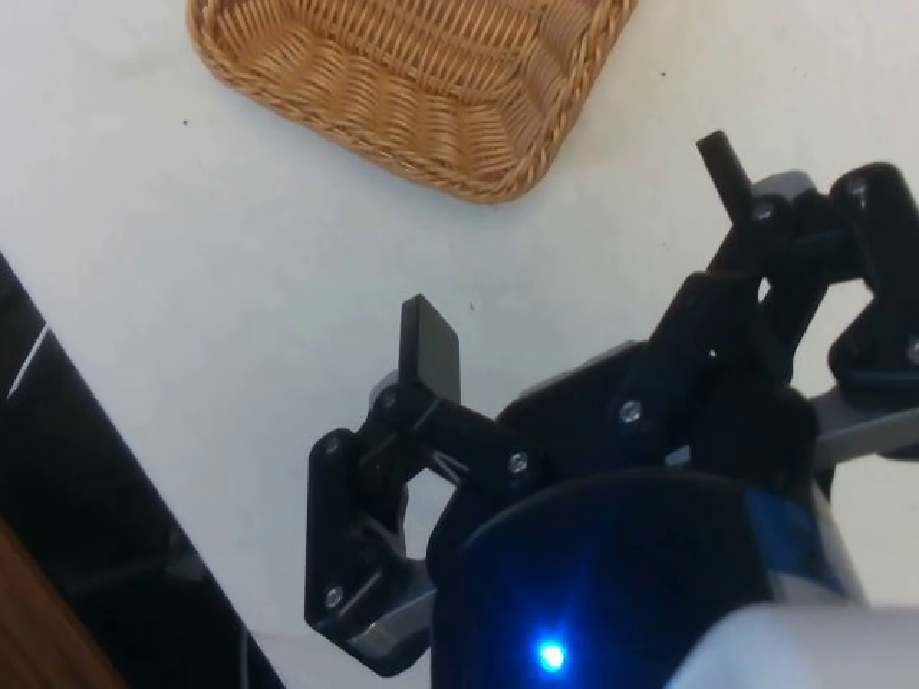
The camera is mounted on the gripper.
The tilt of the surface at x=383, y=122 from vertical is 20 deg.
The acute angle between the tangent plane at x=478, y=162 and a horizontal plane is 64 deg.
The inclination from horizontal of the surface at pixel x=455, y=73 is 3 deg.
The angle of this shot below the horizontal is 59 deg.
